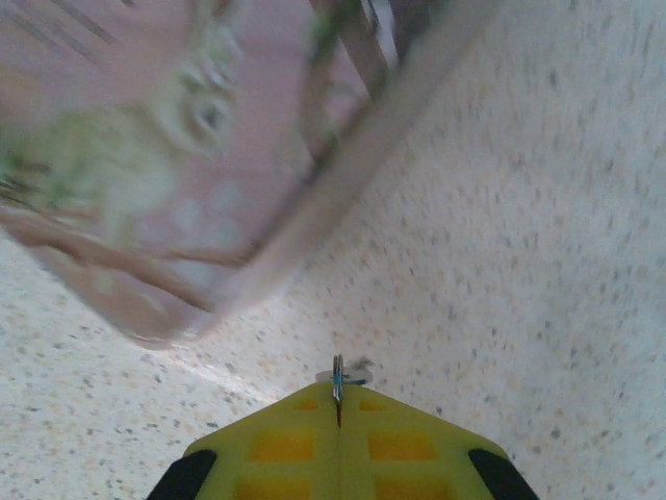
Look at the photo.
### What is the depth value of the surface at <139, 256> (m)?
Around 0.100 meters.

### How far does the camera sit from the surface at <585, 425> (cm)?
Around 16.1 centimeters.

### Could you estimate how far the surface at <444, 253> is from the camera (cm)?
Around 17.1 centimeters.

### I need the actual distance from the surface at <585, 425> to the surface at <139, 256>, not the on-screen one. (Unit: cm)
Around 17.4 centimeters.

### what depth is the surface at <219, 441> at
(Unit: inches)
Around 2.6 inches.

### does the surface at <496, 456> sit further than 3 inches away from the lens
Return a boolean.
False

